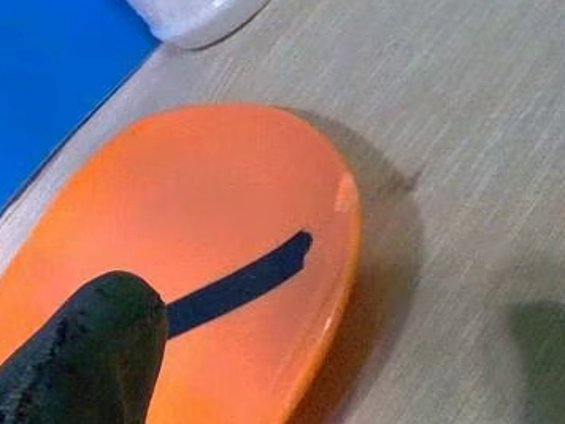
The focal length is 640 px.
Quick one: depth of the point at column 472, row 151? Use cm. 18.1 cm.
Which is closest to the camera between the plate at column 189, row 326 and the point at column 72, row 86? The plate at column 189, row 326.
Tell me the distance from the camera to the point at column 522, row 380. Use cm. 12.6 cm.
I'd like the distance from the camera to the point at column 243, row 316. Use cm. 19.4 cm.
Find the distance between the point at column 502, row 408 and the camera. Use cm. 12.5 cm.
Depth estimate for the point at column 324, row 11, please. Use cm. 30.4 cm.
